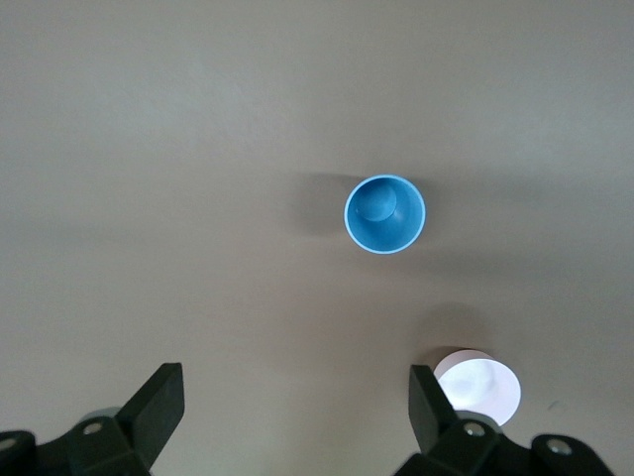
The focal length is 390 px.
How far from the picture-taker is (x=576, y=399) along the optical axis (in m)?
0.56

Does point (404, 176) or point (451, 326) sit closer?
point (404, 176)

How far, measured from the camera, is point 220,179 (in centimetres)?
49.7

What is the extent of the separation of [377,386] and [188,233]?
0.35 m

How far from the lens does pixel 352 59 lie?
45.6 centimetres

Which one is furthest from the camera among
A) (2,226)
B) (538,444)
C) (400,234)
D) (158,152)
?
(2,226)

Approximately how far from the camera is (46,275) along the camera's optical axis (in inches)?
21.19

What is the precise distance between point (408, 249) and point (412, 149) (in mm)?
131

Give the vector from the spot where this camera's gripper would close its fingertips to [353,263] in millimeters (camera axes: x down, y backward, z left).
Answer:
(-34, -357, -55)

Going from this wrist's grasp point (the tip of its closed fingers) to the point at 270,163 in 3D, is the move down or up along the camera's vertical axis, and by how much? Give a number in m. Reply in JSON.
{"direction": "up", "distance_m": 0.163}

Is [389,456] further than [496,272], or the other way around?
[389,456]

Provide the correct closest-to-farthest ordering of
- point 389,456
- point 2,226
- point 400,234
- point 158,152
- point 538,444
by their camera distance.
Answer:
point 538,444
point 400,234
point 158,152
point 2,226
point 389,456

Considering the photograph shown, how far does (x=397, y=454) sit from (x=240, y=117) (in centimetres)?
55.1

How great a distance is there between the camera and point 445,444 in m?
0.10

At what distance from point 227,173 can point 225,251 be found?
0.346 ft

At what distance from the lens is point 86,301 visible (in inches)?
21.55

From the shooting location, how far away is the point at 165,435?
0.13 metres

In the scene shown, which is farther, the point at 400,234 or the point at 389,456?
the point at 389,456

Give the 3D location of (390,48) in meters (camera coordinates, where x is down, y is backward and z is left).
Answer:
(-0.230, -0.452, -0.084)

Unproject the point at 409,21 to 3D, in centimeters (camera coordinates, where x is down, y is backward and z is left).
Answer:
(-25.7, -44.4, -10.4)

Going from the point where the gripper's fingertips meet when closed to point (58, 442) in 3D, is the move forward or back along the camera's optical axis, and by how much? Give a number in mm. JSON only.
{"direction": "back", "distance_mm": 59}

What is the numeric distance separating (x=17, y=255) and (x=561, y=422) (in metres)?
0.83

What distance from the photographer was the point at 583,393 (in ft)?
1.84

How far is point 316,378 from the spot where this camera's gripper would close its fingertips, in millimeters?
428

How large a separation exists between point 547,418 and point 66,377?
28.84 inches

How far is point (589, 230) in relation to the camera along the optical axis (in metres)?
0.50

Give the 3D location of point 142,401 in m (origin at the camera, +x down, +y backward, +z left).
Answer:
(0.050, -0.120, 0.056)
